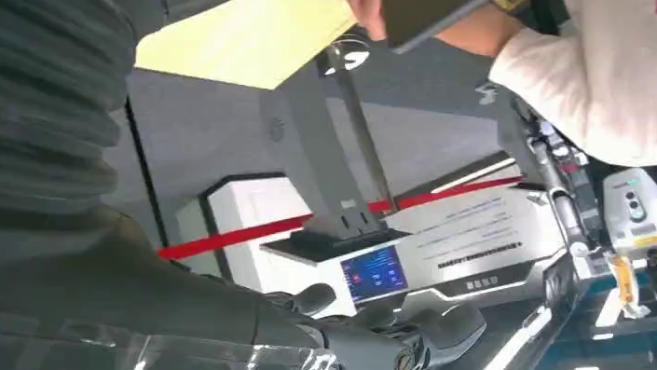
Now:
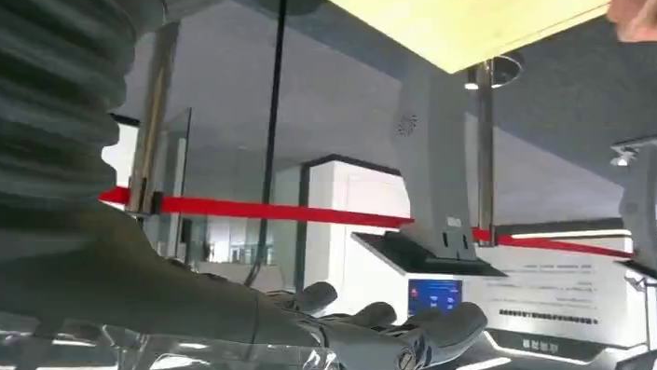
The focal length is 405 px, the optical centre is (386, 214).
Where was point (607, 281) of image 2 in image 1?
[517, 206]
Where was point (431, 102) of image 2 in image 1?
[291, 104]
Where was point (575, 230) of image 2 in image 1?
[476, 171]
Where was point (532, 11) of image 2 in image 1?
[308, 28]
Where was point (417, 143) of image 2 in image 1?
[291, 144]
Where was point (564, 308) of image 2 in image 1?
[491, 242]
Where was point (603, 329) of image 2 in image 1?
[528, 248]
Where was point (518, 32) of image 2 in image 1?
[307, 44]
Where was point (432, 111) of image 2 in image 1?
[295, 111]
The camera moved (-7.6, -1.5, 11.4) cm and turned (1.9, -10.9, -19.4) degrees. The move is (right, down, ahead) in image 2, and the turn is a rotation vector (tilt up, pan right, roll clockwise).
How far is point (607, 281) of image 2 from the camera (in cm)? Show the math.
Same point in image 1: (517, 206)
Lens distortion: small
With the camera's turn undone = (517, 206) rotated by (-1.9, 10.9, 19.4) degrees = (600, 281)
Shift in x = 600 − 607 = -7 px, too small to triangulate
Estimated depth ≈ 633.5 cm
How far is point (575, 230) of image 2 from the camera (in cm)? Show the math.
Same point in image 1: (476, 171)
Lens distortion: small
With the camera's turn undone = (476, 171) rotated by (-1.9, 10.9, 19.4) degrees = (568, 230)
Shift in x = 568 − 575 = -7 px, too small to triangulate
Estimated depth ≈ 650.3 cm
